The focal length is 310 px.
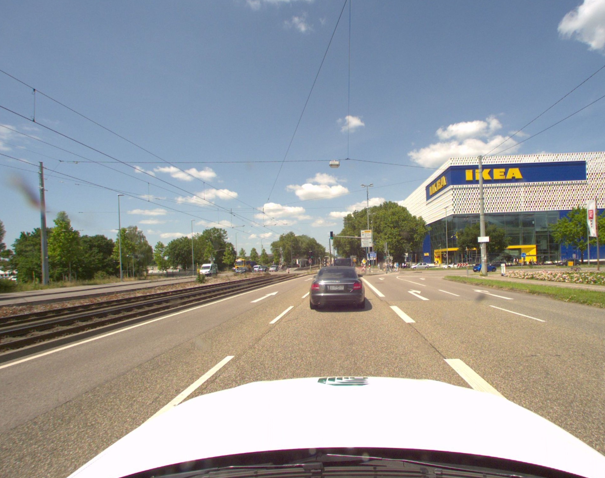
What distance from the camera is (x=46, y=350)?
6118mm

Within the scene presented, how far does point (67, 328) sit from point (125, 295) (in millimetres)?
11778

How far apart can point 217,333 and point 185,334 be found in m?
0.68

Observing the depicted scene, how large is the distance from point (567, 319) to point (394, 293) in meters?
7.85

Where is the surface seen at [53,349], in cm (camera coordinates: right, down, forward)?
(-449, 202, 611)

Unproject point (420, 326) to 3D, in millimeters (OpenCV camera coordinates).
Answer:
(2724, 1987, 6682)

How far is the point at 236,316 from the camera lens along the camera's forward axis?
368 inches

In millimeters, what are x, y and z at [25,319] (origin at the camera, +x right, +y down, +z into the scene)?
(-8587, 2555, 10684)

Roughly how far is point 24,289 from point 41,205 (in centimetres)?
858

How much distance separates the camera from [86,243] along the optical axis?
80.9 m

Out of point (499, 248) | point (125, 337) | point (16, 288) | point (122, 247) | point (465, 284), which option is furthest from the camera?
point (499, 248)

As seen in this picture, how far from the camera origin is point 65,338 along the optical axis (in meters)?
6.73

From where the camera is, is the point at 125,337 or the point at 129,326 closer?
the point at 125,337

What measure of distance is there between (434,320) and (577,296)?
7395 mm

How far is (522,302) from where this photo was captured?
33.2ft

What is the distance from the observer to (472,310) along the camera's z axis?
875 cm

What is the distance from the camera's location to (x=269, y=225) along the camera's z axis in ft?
102

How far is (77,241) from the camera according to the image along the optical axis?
3849cm

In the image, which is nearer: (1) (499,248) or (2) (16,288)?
(2) (16,288)

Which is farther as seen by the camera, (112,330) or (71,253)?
(71,253)

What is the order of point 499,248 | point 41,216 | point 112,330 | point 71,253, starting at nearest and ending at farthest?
point 112,330
point 41,216
point 71,253
point 499,248

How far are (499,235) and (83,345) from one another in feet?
259

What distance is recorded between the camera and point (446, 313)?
8252mm
